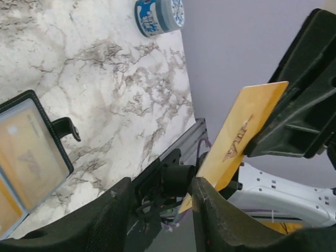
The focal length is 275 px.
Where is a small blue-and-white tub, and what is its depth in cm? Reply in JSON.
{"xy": [159, 12], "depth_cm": 46.4}
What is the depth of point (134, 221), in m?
0.44
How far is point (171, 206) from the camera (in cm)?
55.6
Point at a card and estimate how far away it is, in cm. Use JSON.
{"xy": [239, 135], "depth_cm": 15.6}
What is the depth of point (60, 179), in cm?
29.9
